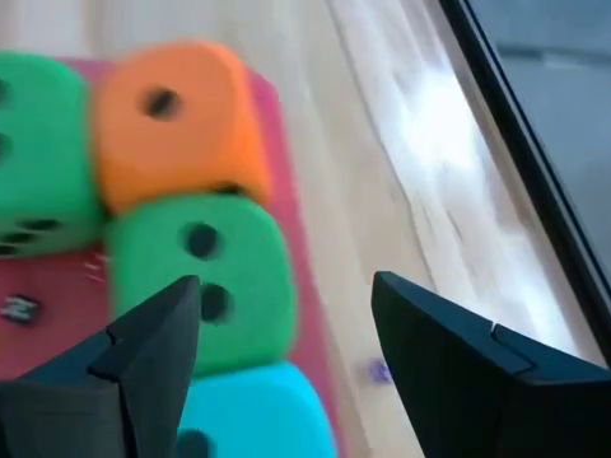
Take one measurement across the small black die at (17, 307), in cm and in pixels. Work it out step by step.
Actual size ≈ 1.8 cm
Edge pixels: (4, 301), (36, 317)
Apparent size = √((36 - 4)² + (317 - 301)²) = 36 px
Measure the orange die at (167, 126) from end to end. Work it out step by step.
Actual size ≈ 7.6 cm
Edge pixels: (95, 131), (258, 120)
Apparent size = √((258 - 95)² + (131 - 120)²) = 163 px
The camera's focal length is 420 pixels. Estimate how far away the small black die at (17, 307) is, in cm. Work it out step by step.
Depth = focal length · actual size / apparent size = 420 · 1.8 / 36 = 21.0 cm
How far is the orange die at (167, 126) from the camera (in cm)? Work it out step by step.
Depth = focal length · actual size / apparent size = 420 · 7.6 / 163 = 19.6 cm
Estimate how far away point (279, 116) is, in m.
0.325
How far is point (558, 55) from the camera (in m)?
2.018
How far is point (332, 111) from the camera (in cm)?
34.2
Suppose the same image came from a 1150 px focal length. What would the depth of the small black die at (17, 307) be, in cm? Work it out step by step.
Depth = focal length · actual size / apparent size = 1150 · 1.8 / 36 = 57.5 cm
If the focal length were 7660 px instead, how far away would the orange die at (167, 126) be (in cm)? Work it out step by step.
Depth = focal length · actual size / apparent size = 7660 · 7.6 / 163 = 357.2 cm
